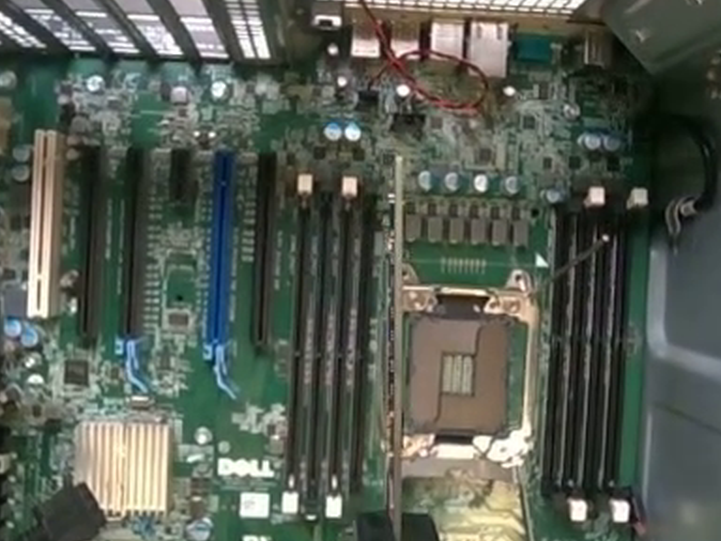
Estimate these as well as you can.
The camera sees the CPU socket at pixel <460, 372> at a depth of 36.0 cm.
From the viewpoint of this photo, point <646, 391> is 36.3 cm away.
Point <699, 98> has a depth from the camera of 32.0 cm.
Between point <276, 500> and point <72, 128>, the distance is 20.3 cm.
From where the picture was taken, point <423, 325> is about 35.8 cm away.
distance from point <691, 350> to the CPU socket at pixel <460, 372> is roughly 10.3 cm
